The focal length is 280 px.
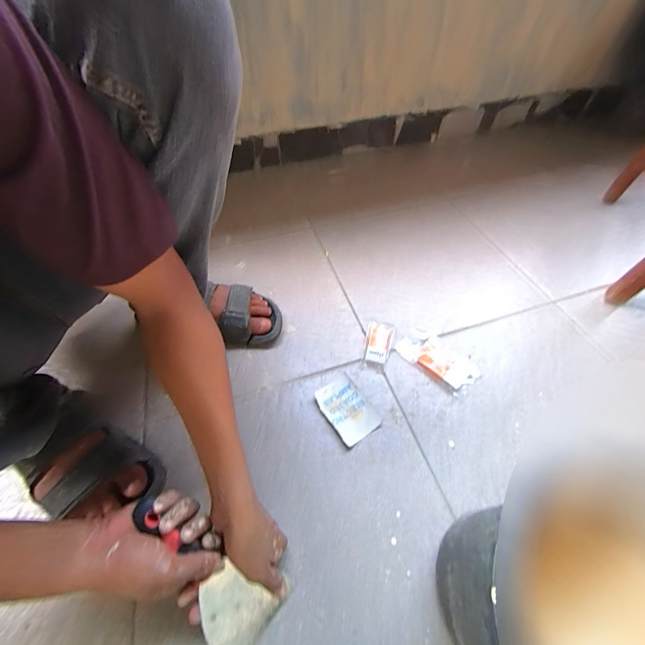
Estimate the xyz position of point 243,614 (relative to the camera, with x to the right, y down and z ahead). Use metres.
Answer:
(-0.086, 0.319, 0.311)

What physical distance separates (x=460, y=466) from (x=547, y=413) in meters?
0.174

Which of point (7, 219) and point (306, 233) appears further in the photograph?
point (306, 233)

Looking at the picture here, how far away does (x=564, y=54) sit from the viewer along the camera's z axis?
1090 mm

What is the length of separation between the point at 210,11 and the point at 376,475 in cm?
49.9

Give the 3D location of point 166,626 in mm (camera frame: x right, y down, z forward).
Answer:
(-176, 343, 321)

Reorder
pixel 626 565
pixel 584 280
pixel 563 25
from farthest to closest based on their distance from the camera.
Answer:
pixel 563 25
pixel 584 280
pixel 626 565

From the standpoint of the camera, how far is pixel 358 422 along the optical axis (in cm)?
44.7

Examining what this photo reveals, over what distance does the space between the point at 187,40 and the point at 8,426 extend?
0.367m

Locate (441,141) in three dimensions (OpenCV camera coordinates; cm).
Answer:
(42.5, -64.6, 101.7)

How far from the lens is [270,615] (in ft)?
1.055

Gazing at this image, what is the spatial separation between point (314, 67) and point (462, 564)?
107.5cm

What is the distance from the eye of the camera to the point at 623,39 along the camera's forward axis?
992 millimetres

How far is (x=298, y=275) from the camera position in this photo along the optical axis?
25.42 inches

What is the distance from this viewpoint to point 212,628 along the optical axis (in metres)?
0.297

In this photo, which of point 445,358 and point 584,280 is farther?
point 584,280

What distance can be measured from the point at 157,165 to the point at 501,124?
1.285 m

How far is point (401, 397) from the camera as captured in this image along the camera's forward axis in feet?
1.563

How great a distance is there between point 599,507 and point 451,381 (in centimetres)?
22.5

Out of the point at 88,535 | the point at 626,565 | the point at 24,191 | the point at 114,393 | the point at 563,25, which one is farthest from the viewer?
the point at 563,25

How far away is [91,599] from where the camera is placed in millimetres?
331

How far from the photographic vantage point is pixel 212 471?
0.308 meters

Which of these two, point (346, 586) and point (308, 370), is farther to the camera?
point (308, 370)
